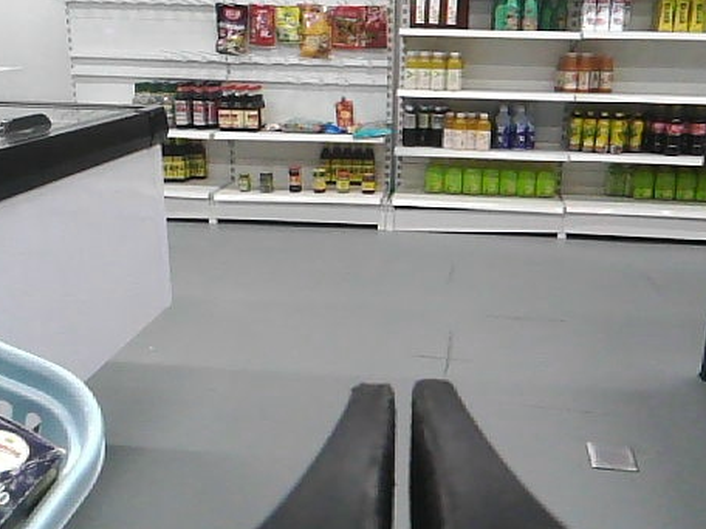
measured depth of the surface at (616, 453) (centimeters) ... 191.8
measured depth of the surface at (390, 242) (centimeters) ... 376.2
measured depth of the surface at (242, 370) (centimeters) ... 237.5
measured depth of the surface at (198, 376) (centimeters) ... 234.1
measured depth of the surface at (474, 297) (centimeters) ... 300.9
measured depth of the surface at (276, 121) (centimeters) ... 425.4
